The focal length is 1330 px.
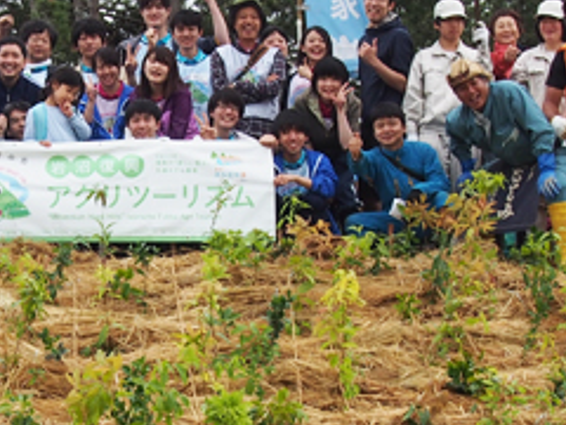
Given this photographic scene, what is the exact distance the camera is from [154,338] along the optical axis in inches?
204

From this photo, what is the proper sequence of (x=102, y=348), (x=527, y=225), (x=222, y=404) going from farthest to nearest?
(x=527, y=225)
(x=102, y=348)
(x=222, y=404)

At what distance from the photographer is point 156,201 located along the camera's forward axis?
7.36 meters

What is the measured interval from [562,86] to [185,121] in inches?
87.2

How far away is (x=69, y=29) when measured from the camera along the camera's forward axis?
19354 mm

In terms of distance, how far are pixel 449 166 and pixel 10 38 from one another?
9.40 feet

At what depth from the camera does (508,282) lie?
6.13 m

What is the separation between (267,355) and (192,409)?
15.3 inches

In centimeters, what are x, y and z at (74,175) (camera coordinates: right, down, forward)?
(-117, -21, 738)

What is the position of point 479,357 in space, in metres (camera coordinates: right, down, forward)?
(0.68, 0.51, 4.74)

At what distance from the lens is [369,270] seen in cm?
619

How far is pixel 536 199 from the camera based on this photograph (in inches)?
282

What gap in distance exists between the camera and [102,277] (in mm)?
5604

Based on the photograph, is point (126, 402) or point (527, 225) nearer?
point (126, 402)

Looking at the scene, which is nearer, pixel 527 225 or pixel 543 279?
pixel 543 279

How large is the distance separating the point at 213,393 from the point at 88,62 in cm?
476

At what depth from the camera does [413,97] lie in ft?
27.0

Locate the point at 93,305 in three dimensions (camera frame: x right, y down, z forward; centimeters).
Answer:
(-81, 40, 559)

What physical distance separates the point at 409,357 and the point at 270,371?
2.42 feet

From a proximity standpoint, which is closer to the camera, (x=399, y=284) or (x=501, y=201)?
(x=399, y=284)

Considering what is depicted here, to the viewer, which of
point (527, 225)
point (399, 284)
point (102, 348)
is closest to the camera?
point (102, 348)

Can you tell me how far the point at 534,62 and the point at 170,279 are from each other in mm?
3440

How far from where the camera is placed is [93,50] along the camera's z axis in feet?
28.6
